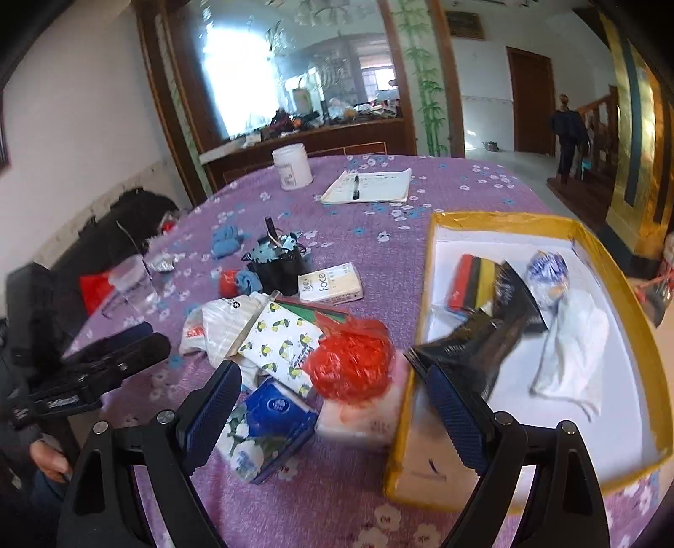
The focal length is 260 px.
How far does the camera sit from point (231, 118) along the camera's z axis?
1.364 metres

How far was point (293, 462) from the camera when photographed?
0.509 feet

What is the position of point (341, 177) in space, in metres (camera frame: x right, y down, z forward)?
(0.023, -0.278, 0.591)

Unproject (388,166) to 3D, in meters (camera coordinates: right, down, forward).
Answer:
(0.145, -0.324, 0.606)

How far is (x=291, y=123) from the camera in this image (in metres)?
1.169

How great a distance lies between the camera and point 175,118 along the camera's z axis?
48.29 inches

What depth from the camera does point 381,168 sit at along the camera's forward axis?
0.606 m

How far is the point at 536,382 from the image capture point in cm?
14.6

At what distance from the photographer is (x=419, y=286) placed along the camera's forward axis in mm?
270

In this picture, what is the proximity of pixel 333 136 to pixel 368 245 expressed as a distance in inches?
40.86

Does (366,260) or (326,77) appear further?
(326,77)

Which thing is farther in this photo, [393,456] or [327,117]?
[327,117]

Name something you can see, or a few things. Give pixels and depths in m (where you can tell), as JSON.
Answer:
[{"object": "blue-white wrapped ball", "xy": [548, 274], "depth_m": 0.193}, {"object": "black pouch", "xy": [476, 342], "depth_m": 0.151}, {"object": "crumpled red bag", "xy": [352, 363], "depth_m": 0.153}, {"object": "yellow-rimmed white box", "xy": [590, 236]}, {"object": "white cloth", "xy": [577, 342]}]

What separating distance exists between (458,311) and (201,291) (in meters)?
0.339

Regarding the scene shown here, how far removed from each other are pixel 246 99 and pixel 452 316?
5.751 ft

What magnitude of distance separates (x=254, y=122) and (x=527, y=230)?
165.9 cm

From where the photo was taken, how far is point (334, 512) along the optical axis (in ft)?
0.399

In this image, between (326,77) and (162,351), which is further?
(326,77)
